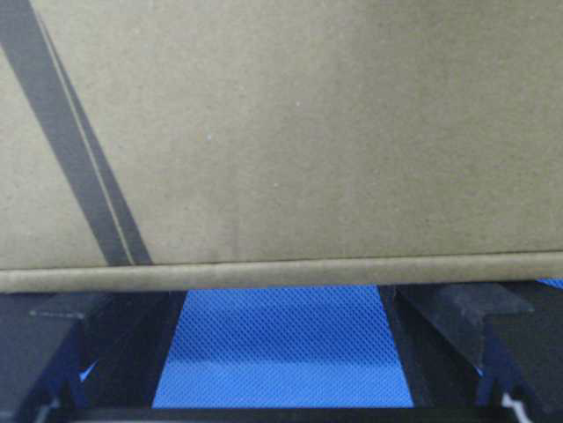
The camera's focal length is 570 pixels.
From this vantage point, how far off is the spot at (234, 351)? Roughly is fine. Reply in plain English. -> The spot at (234, 351) is at a depth of 192 mm.
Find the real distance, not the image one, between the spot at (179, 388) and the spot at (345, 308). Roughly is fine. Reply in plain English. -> Straight-line distance, the spot at (179, 388) to the spot at (345, 308): 63 mm.
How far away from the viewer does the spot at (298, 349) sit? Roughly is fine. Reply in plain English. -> The distance from the camera to the spot at (298, 349) is 192 mm.
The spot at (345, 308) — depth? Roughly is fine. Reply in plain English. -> The spot at (345, 308) is at a depth of 189 mm.
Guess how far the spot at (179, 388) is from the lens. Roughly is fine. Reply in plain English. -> The spot at (179, 388) is at a depth of 195 mm.
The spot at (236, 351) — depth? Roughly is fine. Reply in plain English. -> The z-distance from the camera to the spot at (236, 351) is 192 mm.
